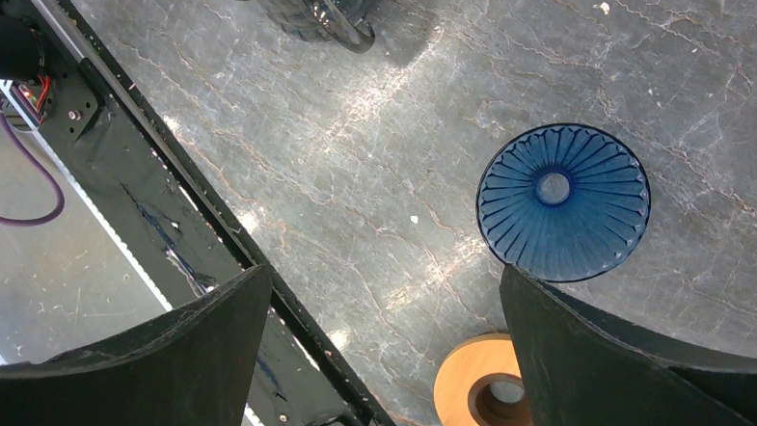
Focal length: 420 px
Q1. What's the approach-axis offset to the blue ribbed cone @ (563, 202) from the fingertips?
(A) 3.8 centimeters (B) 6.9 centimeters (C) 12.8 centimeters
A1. (C)

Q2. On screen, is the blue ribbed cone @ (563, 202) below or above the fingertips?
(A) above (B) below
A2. (A)

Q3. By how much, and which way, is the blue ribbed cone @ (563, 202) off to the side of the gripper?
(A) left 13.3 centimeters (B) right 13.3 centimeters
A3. (B)

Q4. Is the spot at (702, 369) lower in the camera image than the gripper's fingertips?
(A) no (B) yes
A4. (B)

